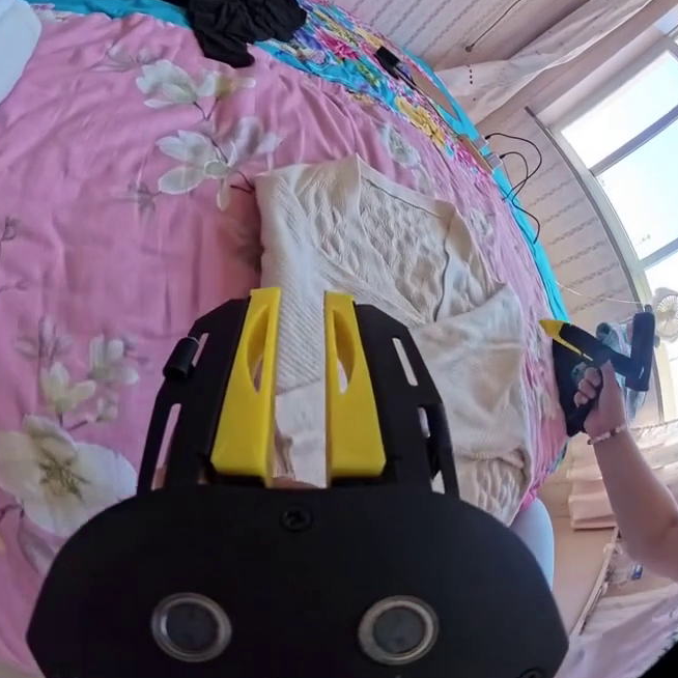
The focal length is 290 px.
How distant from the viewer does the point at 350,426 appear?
75 millimetres

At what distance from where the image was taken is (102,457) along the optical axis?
151 mm

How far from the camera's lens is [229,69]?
0.31 m

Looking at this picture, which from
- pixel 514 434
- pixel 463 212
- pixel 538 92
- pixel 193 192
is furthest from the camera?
pixel 538 92

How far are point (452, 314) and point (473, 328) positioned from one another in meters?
0.05

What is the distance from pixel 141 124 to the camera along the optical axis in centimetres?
21.6

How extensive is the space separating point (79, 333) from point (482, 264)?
2.041ft

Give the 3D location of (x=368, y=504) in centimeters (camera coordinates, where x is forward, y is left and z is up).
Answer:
(5.5, -0.6, -3.4)

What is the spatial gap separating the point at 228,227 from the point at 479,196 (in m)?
0.80

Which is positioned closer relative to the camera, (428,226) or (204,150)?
(204,150)

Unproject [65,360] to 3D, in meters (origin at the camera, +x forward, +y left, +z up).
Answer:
(0.147, 0.187, -0.024)

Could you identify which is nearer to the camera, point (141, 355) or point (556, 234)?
point (141, 355)

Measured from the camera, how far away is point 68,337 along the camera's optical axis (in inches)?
5.99

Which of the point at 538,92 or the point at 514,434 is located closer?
the point at 514,434

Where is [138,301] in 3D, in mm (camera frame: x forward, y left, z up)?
(196, 158, 25)

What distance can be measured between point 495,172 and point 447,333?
106.6 cm

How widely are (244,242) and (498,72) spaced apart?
7.189 ft

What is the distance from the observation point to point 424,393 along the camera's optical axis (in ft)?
0.28

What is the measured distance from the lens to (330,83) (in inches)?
19.17

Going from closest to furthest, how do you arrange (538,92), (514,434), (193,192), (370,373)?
(370,373)
(193,192)
(514,434)
(538,92)

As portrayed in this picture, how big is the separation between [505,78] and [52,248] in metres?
2.38

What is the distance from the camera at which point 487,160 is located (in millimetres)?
994

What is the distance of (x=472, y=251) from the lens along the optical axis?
525 mm
